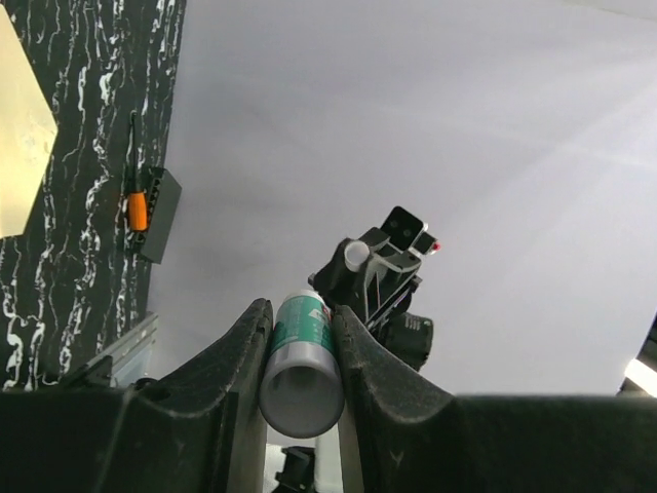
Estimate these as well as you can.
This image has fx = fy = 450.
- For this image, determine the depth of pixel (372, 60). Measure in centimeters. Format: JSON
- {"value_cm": 82.6}
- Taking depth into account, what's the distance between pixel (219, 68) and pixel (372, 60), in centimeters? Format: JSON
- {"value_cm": 28.8}
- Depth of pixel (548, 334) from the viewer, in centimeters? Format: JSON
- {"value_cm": 86.0}
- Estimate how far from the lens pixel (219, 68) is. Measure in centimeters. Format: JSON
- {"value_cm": 83.5}
